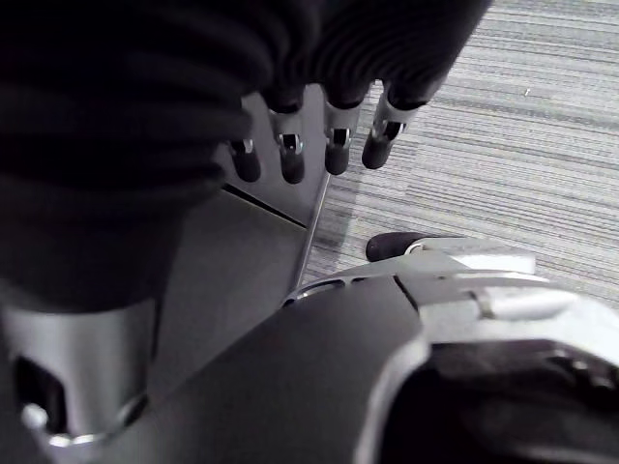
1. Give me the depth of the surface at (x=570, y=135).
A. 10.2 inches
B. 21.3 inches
B.
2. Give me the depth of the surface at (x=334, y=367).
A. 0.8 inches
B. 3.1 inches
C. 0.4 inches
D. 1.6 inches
B.
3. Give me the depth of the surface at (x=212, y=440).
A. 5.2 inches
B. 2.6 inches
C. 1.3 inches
B.
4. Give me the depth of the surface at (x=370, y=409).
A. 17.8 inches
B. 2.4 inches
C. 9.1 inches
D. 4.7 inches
B.
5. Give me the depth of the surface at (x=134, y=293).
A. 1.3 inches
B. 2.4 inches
B.
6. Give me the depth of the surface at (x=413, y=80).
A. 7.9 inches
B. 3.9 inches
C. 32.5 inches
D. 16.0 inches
B.
